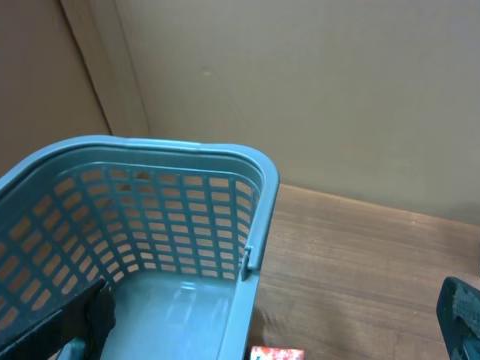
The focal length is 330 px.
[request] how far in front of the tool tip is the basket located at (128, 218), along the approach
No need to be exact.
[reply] About 33 centimetres.
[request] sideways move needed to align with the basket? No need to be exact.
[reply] Left 22 centimetres.
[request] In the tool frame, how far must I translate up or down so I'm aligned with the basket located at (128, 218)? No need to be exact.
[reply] Down 18 centimetres.
